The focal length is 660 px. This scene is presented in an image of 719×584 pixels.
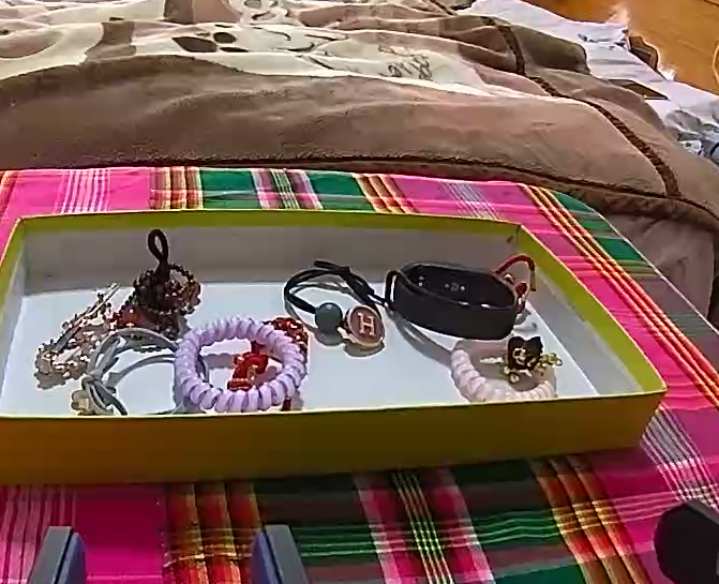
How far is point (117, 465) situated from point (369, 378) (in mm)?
118

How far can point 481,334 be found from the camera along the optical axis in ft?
1.00

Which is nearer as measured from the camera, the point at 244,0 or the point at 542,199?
the point at 542,199

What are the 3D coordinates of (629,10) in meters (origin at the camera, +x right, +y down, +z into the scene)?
(0.874, -0.856, 1.773)

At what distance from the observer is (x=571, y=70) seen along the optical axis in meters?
1.44

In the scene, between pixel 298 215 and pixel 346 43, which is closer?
pixel 298 215

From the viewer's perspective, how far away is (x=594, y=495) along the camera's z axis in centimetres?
25.0

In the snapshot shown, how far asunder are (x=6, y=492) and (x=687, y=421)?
31.2 centimetres

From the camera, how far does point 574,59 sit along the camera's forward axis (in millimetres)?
1443

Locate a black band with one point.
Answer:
(455, 295)

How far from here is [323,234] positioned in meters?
0.35

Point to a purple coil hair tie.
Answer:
(241, 364)

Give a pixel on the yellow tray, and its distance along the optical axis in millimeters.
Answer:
[311,447], 219 millimeters

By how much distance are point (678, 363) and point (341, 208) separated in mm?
234

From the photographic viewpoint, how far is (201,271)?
13.12 inches

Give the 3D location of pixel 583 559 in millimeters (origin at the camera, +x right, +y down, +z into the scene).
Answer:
(88, 93, 221)

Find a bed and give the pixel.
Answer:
[182,75]

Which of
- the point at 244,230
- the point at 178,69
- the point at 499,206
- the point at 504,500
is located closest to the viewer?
the point at 504,500

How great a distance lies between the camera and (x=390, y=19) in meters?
1.43

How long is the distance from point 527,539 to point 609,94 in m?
1.27

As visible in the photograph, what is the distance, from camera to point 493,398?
0.28m
